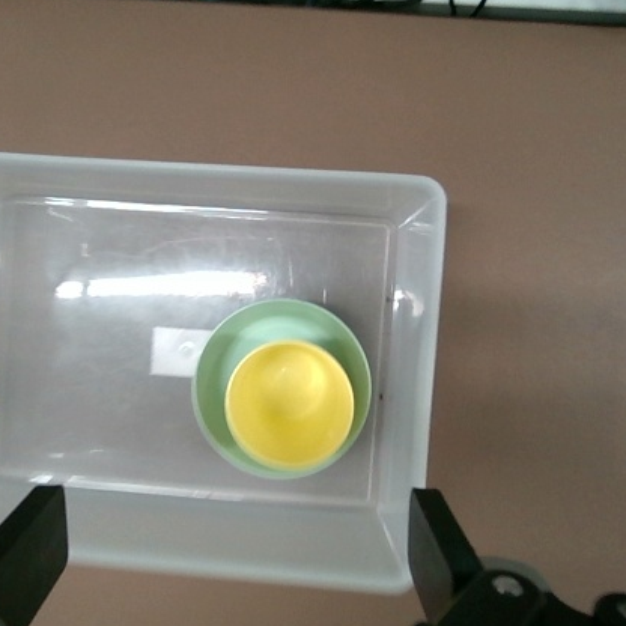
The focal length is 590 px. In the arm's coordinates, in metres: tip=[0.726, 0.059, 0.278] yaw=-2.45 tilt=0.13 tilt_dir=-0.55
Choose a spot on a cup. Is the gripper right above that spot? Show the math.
Cup: at (289, 402)
Going straight down, the gripper lands at: (272, 413)
Gap right in the picture ~ 0.011 m
Gap up in the picture ~ 0.007 m
Picture right, in the arm's axes = (cos(yaw), sin(yaw)) = (cos(-2.45), sin(-2.45)) = (-0.770, -0.638)
Picture up, in the arm's axes = (-sin(yaw), cos(yaw)) = (0.638, -0.770)
Move = gap right * picture right + gap up * picture up = 0.011 * (-0.770, -0.638) + 0.007 * (0.638, -0.770) = (-0.004, -0.012) m
New position = tip + move = (0.726, 0.059) + (-0.004, -0.012) = (0.722, 0.047) m
Length of the move = sqrt((-0.004)**2 + (-0.012)**2) = 0.013 m
Lined up (within 0.02 m)? 0.013 < 0.02, so yes
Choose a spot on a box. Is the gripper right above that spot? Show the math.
Box: at (14, 342)
Going straight down, the gripper lands at: (272, 413)
Gap right in the picture ~ -0.198 m
Gap up in the picture ~ 0.047 m
Picture right, in the arm's axes = (cos(yaw), sin(yaw)) = (cos(-2.45), sin(-2.45)) = (-0.770, -0.638)
Picture up, in the arm's axes = (-sin(yaw), cos(yaw)) = (0.638, -0.770)
Move = gap right * picture right + gap up * picture up = -0.198 * (-0.770, -0.638) + 0.047 * (0.638, -0.770) = (0.182, 0.090) m
New position = tip + move = (0.726, 0.059) + (0.182, 0.090) = (0.908, 0.149) m
Length of the move = sqrt(0.182**2 + 0.090**2) = 0.203 m
Lined up (within 0.02 m)? 0.203 >= 0.02, so no
